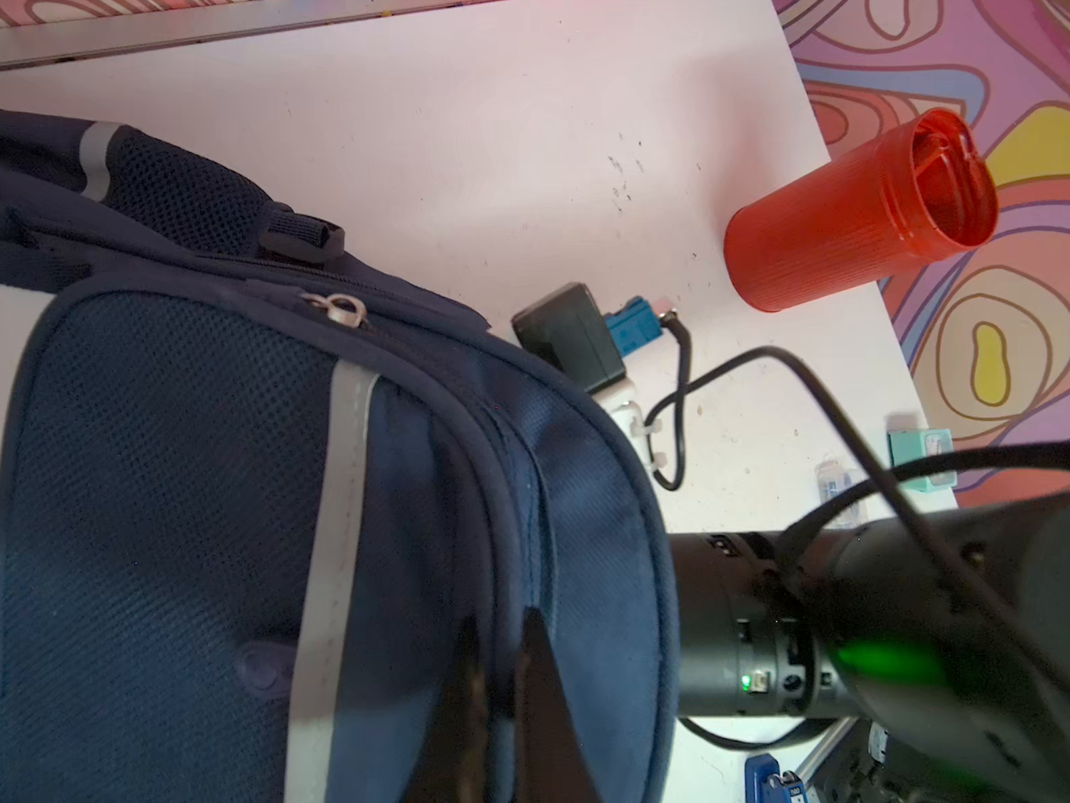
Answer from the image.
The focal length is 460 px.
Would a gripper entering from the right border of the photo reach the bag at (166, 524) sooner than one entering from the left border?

no

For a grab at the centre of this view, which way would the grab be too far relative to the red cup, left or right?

left

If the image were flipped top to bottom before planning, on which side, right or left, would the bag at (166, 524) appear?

left

